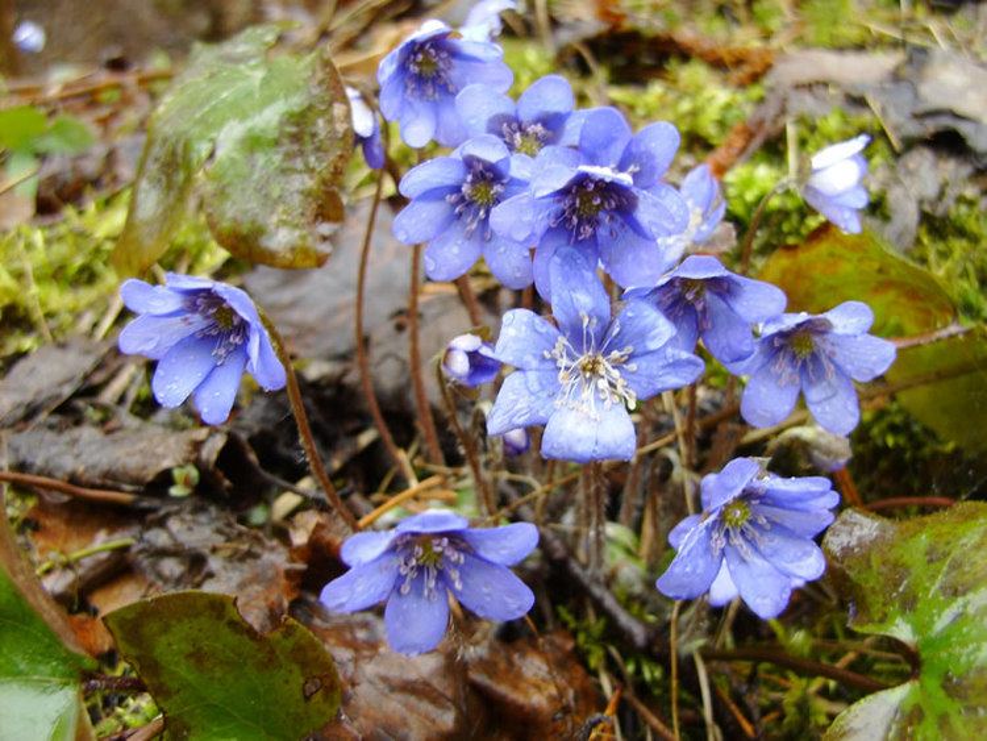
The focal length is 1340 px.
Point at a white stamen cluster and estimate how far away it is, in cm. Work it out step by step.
Location: (592, 373)
Edges: (581, 315), (608, 408)
Size in pixels = sqrt((608 - 581)**2 + (408 - 315)**2) = 97 px
True size ~ 1.3 cm
Depth = focal length * true size / size in pixels = 1340 * 1.3 / 97 = 18.0 cm
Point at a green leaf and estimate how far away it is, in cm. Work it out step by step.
Location: (245, 155)
Edges: (129, 274), (327, 58)
Size in pixels = sqrt((327 - 129)**2 + (274 - 58)**2) = 293 px
True size ~ 4.5 cm
Depth = focal length * true size / size in pixels = 1340 * 4.5 / 293 = 20.6 cm
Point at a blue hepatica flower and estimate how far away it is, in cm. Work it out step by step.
Location: (584, 367)
Edges: (503, 433), (640, 302)
Size in pixels = sqrt((640 - 503)**2 + (433 - 302)**2) = 190 px
True size ~ 2.5 cm
Depth = focal length * true size / size in pixels = 1340 * 2.5 / 190 = 17.6 cm
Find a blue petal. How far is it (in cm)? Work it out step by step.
Location: (590, 434)
Edges: (542, 437), (633, 432)
Size in pixels = sqrt((633 - 542)**2 + (437 - 432)**2) = 91 px
True size ~ 1.2 cm
Depth = focal length * true size / size in pixels = 1340 * 1.2 / 91 = 17.7 cm
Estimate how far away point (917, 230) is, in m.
0.263
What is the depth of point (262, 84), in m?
0.215
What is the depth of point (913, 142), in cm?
27.7
